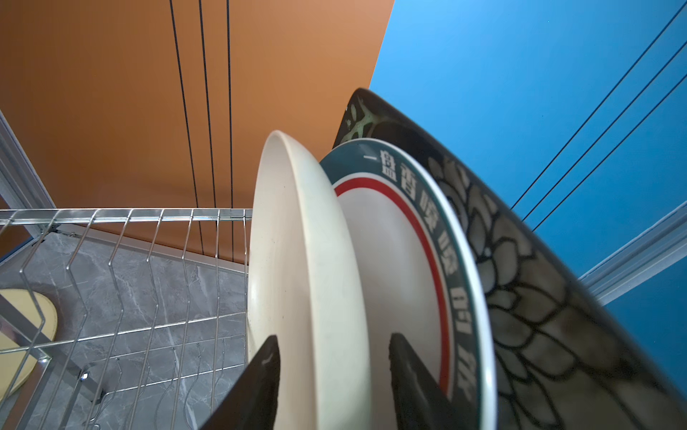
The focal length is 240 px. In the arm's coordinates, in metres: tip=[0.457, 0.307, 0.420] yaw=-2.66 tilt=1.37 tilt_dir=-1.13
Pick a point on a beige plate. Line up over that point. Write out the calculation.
Beige plate: pixel (308, 261)
Where the gripper would land: (332, 346)
Gap right in the image ≈ -0.017 m
Gap up in the image ≈ 0.002 m
Image right, in the arm's axes = (cos(yaw), sin(yaw)) = (cos(-2.66), sin(-2.66)) = (-0.886, -0.463)
Image up, in the arm's axes = (-sin(yaw), cos(yaw)) = (0.463, -0.886)
Move = gap right × image right + gap up × image up = -0.017 × (-0.886, -0.463) + 0.002 × (0.463, -0.886) = (0.016, 0.006) m
Goal = tip + move = (0.457, 0.307) + (0.016, 0.006) = (0.473, 0.313) m
Distance to move = √(0.016² + 0.006²) = 0.017 m
Lined up already (within 0.02 m)? 0.017 < 0.02, so yes
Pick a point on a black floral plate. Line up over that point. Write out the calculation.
Black floral plate: pixel (521, 278)
Where the gripper would land: (332, 346)
Gap right in the image ≈ 0.050 m
Gap up in the image ≈ 0.003 m
Image right, in the arm's axes = (cos(yaw), sin(yaw)) = (cos(-2.66), sin(-2.66)) = (-0.886, -0.463)
Image up, in the arm's axes = (-sin(yaw), cos(yaw)) = (0.463, -0.886)
Move = gap right × image right + gap up × image up = 0.050 × (-0.886, -0.463) + 0.003 × (0.463, -0.886) = (-0.043, -0.026) m
Goal = tip + move = (0.457, 0.307) + (-0.043, -0.026) = (0.414, 0.281) m
Distance to move = √((-0.043)² + (-0.026)²) = 0.050 m
Lined up already (within 0.02 m)? 0.050 ≥ 0.02, so no
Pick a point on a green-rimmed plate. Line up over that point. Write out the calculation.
Green-rimmed plate: pixel (402, 242)
Where the gripper would land: (332, 346)
Gap right in the image ≈ 0.030 m
Gap up in the image ≈ 0.040 m
Image right, in the arm's axes = (cos(yaw), sin(yaw)) = (cos(-2.66), sin(-2.66)) = (-0.886, -0.463)
Image up, in the arm's axes = (-sin(yaw), cos(yaw)) = (0.463, -0.886)
Move = gap right × image right + gap up × image up = 0.030 × (-0.886, -0.463) + 0.040 × (0.463, -0.886) = (-0.008, -0.049) m
Goal = tip + move = (0.457, 0.307) + (-0.008, -0.049) = (0.449, 0.258) m
Distance to move = √((-0.008)² + (-0.049)²) = 0.050 m
Lined up already (within 0.02 m)? 0.050 ≥ 0.02, so no
